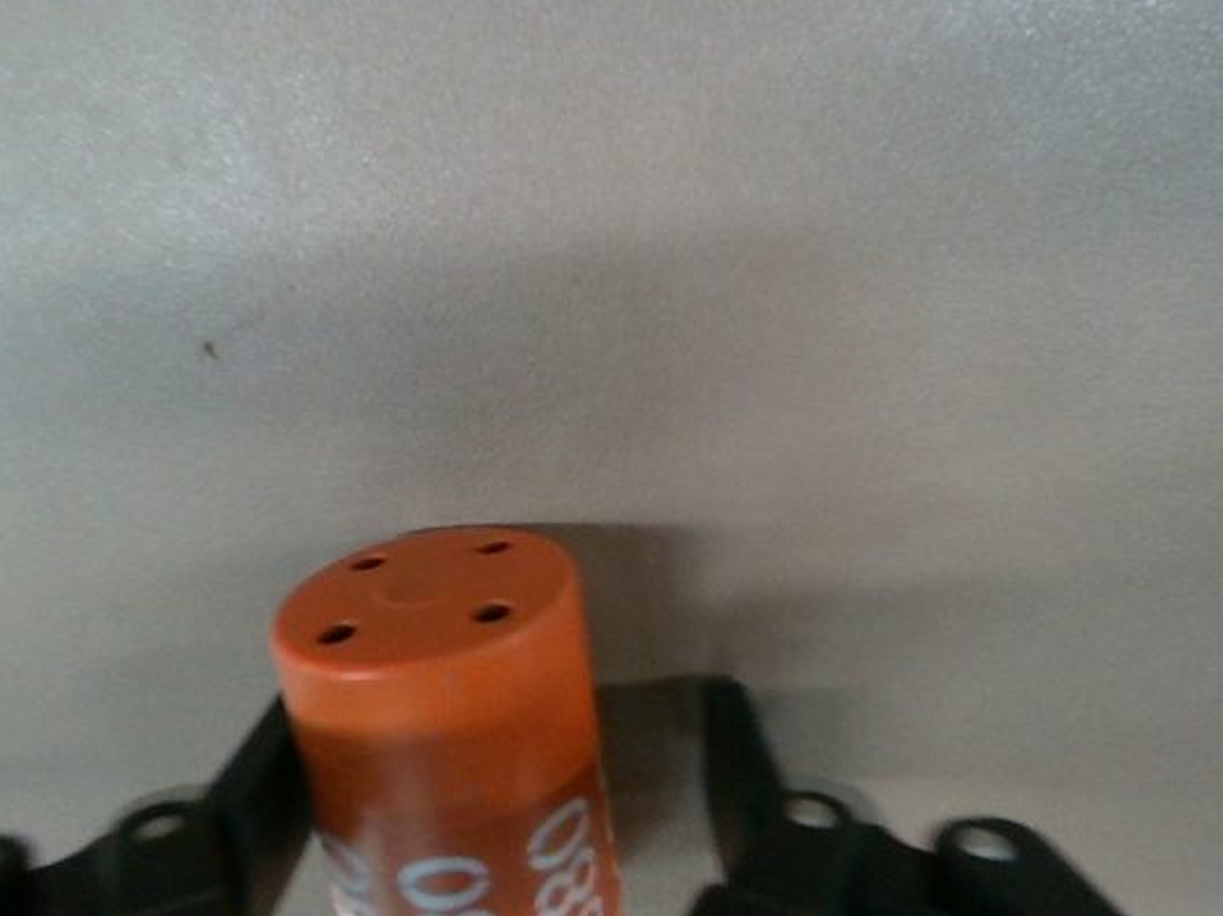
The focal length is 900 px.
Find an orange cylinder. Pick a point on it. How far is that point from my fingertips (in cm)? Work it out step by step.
Where the fingertips would meet: pixel (515, 723), depth ≈ 16.4 cm
Orange cylinder: pixel (433, 662), depth ≈ 11.3 cm
Ahead = object depth - fingertip depth = 11.3 - 16.4 = -5.1 cm
Right of the fingertips ≈ -0.7 cm
Down from the fingertips ≈ -2.7 cm
Distance = √(ahead² + right² + down²) = √((-5.1)² + (-0.7)² + (-2.7)²) = 5.8 cm
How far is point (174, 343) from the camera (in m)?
0.15
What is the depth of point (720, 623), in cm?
14.8
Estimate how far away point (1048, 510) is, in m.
0.13
